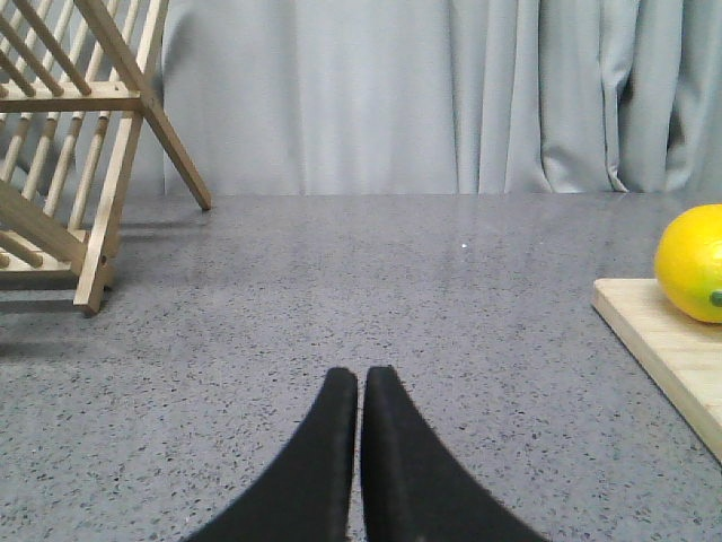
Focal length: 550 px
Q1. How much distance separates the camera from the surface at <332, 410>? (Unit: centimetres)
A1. Relative to the camera, the surface at <332, 410> sits at a depth of 9.2 cm.

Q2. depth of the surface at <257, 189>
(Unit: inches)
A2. The distance between the lens and the surface at <257, 189> is 28.1 in.

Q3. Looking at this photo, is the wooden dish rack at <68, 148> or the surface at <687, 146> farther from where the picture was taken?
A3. Of the pair the wooden dish rack at <68, 148> and the surface at <687, 146>, the one farther out is the surface at <687, 146>.

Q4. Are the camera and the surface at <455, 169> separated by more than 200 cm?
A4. No.

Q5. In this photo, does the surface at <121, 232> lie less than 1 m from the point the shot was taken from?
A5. Yes.

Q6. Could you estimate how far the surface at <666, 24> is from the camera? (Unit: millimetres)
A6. The surface at <666, 24> lies at roughly 612 mm from the camera.

